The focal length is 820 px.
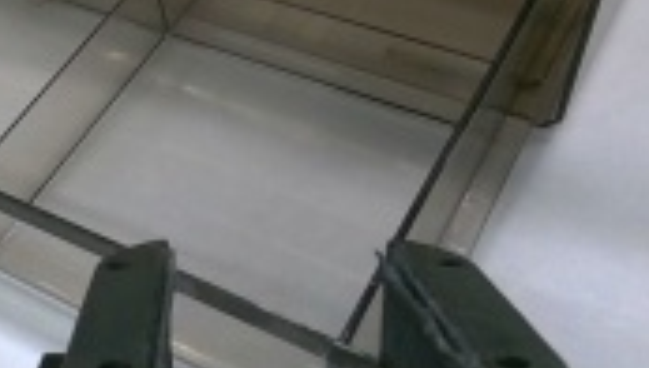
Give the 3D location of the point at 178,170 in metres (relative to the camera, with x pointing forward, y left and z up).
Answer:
(0.159, 0.029, 0.003)

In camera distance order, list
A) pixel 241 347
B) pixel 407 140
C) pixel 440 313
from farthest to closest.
1. pixel 407 140
2. pixel 241 347
3. pixel 440 313

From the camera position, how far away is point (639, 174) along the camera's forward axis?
0.158 m

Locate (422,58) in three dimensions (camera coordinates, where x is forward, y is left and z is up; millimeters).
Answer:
(176, -19, 26)

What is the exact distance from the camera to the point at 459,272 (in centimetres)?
9.2

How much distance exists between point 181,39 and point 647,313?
0.108 meters

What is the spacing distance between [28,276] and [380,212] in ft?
0.214

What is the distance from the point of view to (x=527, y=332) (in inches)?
3.09

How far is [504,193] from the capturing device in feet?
0.510

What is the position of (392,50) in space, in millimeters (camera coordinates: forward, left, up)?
(178, -13, 27)

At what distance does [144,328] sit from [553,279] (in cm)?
8.8

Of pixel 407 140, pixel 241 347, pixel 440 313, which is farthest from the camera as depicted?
pixel 407 140

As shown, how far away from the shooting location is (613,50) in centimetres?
17.8

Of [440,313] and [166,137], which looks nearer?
[440,313]

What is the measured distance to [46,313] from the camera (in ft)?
0.443

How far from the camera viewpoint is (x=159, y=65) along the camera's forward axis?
17.7cm

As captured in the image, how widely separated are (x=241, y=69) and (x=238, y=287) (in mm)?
54

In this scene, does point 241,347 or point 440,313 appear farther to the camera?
point 241,347

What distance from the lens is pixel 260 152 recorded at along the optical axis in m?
0.162

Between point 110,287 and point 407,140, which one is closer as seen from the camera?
point 110,287

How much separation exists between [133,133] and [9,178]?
2.7 cm

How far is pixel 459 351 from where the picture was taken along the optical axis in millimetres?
76

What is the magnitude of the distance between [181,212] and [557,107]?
0.236ft
